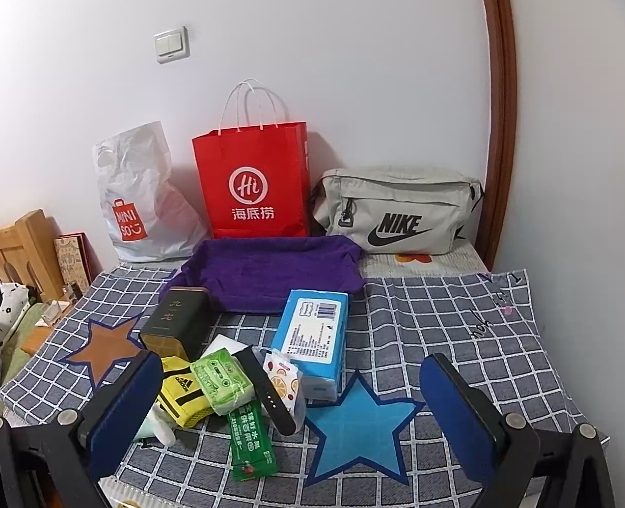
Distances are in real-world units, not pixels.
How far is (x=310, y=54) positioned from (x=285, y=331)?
597mm

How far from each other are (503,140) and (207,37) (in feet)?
2.516

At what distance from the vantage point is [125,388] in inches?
2.88

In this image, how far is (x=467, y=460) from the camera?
0.212 ft

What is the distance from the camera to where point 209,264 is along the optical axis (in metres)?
0.645

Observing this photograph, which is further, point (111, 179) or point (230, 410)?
point (111, 179)

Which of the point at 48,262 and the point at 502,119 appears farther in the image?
the point at 48,262

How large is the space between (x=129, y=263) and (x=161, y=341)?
1.262ft

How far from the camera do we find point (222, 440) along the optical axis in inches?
11.99

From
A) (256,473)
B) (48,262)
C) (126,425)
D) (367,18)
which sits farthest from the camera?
(48,262)

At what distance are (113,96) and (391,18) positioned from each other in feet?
2.444

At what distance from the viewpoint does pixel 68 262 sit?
2.739 feet

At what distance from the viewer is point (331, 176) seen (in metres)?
0.635

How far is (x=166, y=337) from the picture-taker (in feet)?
1.244

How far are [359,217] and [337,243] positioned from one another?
0.240ft

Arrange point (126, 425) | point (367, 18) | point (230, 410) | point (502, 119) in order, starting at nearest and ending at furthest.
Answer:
point (126, 425), point (230, 410), point (367, 18), point (502, 119)

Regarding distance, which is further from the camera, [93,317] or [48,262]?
[48,262]

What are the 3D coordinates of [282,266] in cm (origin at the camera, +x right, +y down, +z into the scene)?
(-6.2, 2.6, 62.9)

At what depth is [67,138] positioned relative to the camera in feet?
2.193

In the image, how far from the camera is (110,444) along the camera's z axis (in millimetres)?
58

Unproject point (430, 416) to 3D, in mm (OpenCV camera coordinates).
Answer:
(151, 199, 318)

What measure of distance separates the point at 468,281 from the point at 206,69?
0.762 meters

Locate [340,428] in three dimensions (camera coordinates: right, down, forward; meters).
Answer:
(0.037, 0.209, 0.319)
